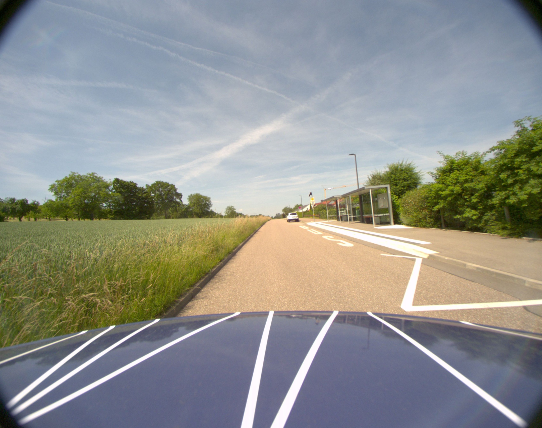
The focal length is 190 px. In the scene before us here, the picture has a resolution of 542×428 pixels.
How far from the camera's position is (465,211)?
7.49 meters

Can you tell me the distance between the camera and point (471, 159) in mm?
7701

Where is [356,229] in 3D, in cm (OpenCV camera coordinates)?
(575, 89, 1290)

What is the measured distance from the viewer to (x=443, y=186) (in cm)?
840

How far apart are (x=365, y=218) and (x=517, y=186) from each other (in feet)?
29.9

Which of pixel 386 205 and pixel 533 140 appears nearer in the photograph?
pixel 533 140

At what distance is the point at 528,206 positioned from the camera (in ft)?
17.8

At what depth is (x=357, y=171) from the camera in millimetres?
16903

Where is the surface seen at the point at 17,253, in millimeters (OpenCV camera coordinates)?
(-5868, 855, 4380)

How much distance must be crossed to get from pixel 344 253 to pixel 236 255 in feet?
14.4

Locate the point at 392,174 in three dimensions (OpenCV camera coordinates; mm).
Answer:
(8706, -3019, 13728)

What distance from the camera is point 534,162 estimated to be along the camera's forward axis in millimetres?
5337

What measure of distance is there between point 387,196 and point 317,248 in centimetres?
715

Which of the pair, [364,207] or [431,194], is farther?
[364,207]

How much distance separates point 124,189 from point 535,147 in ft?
232

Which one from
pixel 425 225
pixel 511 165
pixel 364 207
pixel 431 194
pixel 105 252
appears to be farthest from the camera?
pixel 364 207

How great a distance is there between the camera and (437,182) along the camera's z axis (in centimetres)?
856

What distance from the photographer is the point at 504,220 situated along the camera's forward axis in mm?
6903

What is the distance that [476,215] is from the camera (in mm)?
7140

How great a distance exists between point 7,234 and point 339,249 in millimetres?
16833

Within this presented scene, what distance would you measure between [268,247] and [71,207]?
221 feet

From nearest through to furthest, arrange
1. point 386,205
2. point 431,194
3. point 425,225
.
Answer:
point 431,194, point 425,225, point 386,205

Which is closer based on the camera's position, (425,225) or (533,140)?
(533,140)
